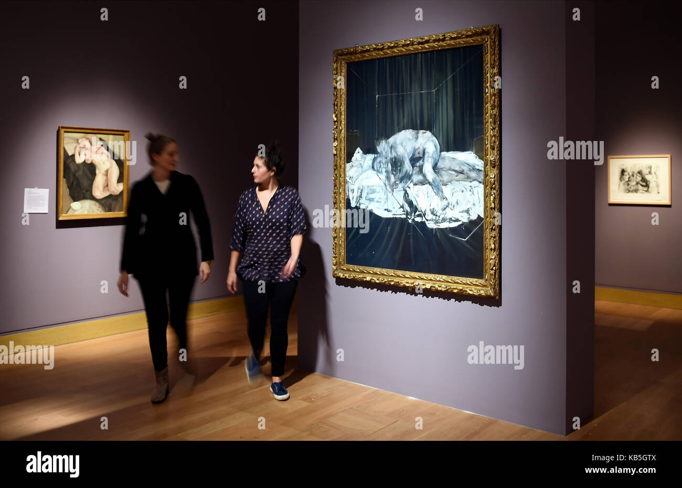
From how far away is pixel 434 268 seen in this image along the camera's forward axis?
14.7 ft

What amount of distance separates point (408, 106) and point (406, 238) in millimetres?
987

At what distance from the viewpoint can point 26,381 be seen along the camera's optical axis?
201 inches

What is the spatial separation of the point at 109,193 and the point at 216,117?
6.54 feet

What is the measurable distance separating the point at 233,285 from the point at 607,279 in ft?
22.0

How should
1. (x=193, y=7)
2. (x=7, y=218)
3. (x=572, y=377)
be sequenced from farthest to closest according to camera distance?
(x=193, y=7)
(x=7, y=218)
(x=572, y=377)

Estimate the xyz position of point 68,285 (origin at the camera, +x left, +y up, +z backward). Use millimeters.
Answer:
(2914, -444, -6555)

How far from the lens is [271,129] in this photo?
8.92 metres

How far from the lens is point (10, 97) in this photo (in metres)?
5.96

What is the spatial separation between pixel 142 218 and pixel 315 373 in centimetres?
228

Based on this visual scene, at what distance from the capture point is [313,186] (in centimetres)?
527

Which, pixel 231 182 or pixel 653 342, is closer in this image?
pixel 653 342

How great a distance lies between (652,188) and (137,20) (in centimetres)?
726

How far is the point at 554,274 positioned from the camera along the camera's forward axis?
153 inches

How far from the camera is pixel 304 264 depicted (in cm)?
524

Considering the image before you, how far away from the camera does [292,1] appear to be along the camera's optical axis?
30.1ft

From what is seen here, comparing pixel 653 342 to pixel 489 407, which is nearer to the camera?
pixel 489 407

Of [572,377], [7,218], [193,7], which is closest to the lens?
[572,377]

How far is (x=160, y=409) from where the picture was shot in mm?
4441

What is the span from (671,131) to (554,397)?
20.4ft

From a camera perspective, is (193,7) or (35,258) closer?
(35,258)

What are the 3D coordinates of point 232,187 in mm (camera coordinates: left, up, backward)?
(1490, 772, -8414)
